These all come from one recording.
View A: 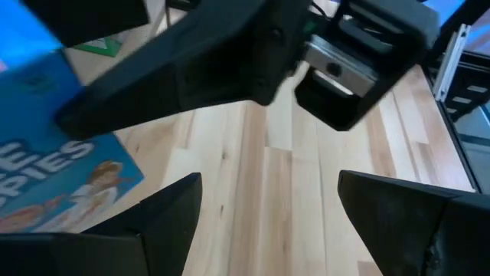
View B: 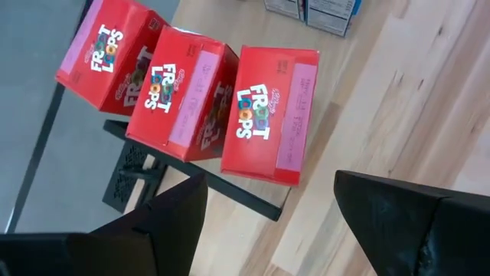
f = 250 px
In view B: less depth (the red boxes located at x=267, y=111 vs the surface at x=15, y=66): The red boxes located at x=267, y=111
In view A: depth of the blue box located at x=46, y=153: 75 mm
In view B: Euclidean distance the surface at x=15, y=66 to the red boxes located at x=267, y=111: 2272 mm
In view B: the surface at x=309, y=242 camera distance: 383 mm
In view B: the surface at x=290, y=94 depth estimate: 128 mm
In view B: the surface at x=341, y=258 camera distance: 372 mm
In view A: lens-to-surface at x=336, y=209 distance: 354 mm
